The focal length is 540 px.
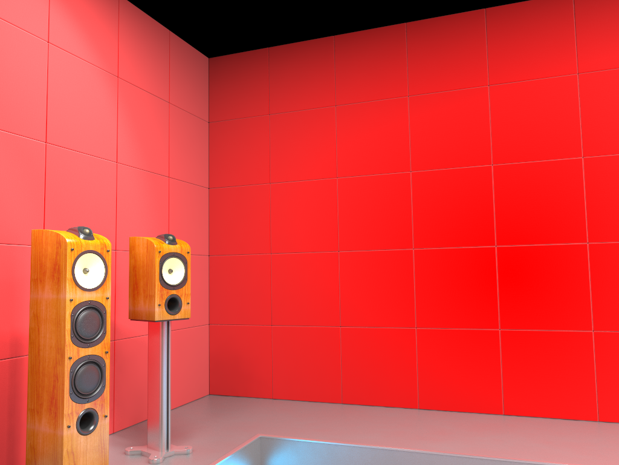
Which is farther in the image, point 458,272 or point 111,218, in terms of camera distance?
point 458,272

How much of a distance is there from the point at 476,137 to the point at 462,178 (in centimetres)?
27

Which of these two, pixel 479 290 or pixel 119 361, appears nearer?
pixel 119 361

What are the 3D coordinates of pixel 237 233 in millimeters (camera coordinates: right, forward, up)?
(-523, 3879, -7)

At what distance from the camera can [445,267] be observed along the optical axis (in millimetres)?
3347

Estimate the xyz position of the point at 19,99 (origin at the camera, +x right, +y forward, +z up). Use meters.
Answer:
(-1.33, 2.45, 0.61)

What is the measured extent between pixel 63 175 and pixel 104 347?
3.30ft

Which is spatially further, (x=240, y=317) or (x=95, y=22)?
(x=240, y=317)

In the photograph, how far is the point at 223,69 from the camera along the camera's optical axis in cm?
402

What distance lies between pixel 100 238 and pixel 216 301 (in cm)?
179

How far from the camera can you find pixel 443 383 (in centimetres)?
330

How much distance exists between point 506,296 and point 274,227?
160 centimetres

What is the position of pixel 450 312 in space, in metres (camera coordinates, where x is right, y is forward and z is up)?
(0.87, 3.32, -0.50)

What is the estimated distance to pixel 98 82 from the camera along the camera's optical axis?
295 cm

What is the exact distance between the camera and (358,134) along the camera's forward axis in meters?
3.61

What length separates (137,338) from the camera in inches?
124

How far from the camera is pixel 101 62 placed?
9.74ft

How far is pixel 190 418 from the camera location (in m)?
3.23

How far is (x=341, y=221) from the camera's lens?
3610 mm

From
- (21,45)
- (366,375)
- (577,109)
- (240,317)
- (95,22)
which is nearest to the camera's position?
(21,45)

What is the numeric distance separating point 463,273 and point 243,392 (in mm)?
1726

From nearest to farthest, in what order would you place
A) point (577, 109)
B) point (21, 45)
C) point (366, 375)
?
point (21, 45) → point (577, 109) → point (366, 375)

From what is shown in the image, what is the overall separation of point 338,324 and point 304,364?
1.20 ft
